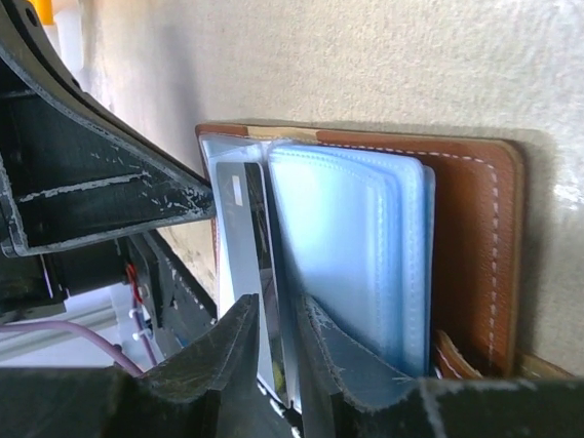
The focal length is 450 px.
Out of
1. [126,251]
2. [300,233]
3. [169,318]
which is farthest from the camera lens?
[126,251]

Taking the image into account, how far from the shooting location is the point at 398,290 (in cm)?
9.4

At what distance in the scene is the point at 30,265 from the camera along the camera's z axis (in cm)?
36.1

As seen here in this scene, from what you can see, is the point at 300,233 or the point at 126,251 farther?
the point at 126,251

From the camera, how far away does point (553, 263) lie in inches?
3.07

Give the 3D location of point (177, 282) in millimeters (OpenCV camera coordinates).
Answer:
(-83, 46, 318)

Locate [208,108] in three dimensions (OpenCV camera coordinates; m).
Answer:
(-0.037, -0.049, 0.196)

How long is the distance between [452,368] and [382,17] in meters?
0.076

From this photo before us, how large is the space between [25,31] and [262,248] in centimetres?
13.1

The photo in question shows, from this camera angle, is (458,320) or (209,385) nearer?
(209,385)

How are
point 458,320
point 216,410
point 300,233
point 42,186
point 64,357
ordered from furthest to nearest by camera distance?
point 64,357
point 42,186
point 300,233
point 458,320
point 216,410

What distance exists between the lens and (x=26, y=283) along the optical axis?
35.4 cm

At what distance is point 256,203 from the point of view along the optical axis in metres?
0.150

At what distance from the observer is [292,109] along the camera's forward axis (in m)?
0.139

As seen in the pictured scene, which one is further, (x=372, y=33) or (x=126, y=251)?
(x=126, y=251)

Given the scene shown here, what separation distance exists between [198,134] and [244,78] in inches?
2.07

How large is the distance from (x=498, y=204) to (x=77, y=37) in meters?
0.455

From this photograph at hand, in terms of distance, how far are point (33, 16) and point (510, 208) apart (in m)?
0.203

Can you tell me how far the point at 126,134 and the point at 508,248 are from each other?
0.512 ft

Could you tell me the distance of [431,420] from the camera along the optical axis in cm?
3.1

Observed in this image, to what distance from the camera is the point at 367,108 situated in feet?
0.358

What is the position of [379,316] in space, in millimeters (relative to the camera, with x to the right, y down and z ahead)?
(19, 22, 100)

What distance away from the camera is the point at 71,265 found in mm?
387
